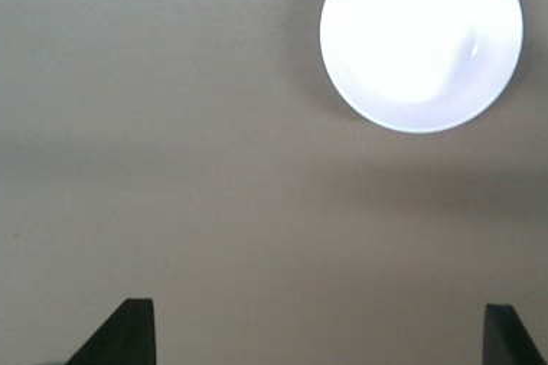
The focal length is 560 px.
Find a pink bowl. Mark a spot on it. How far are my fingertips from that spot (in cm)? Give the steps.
Where the fingertips would meet: at (319, 335), depth: about 16.4 cm
Pink bowl: at (421, 51), depth: about 37.1 cm
Forward = object depth - fingertip depth = 37.1 - 16.4 = 20.7 cm
Right of the fingertips: about 5.5 cm
Down from the fingertips: about -11.1 cm
Total distance = sqrt(forward^2 + right^2 + down^2) = sqrt(20.7^2 + 5.5^2 + (-11.1)^2) = 24.1 cm
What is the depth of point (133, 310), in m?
0.142
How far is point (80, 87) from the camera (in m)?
0.385
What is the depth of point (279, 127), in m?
0.390
